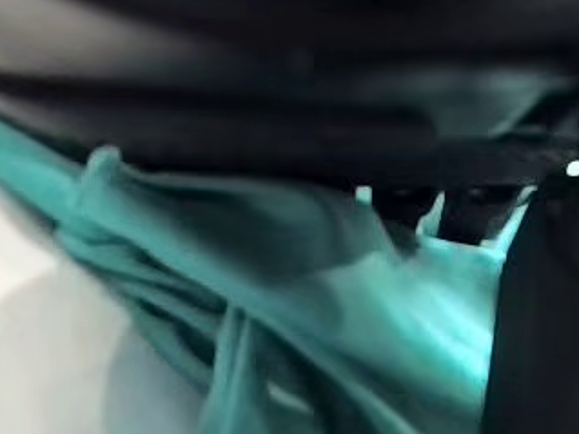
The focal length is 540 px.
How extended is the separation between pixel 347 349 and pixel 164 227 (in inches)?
1.31

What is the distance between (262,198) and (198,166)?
10mm

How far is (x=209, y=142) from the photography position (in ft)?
0.231

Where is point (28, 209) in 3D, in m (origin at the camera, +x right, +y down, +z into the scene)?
(-0.045, -0.001, 0.100)

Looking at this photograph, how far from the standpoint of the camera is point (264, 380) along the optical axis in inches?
3.21

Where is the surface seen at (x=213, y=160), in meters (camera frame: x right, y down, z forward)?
(-0.010, -0.007, 0.075)

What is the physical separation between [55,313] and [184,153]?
3.6cm

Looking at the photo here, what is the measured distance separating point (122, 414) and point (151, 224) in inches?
1.11

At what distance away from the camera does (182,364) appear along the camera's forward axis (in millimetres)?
86

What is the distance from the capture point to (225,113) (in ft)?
0.208

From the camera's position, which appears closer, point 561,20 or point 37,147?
point 561,20

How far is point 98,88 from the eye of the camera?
0.066m

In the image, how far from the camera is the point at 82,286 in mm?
93

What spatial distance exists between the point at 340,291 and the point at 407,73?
0.035 m

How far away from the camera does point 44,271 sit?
3.77 inches

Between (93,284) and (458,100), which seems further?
(93,284)

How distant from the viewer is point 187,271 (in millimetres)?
84

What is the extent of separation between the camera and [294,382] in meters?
0.080

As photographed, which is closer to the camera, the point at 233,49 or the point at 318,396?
the point at 233,49

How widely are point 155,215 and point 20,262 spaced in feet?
0.095

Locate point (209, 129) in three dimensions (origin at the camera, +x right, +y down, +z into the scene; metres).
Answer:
(-0.009, -0.010, 0.067)
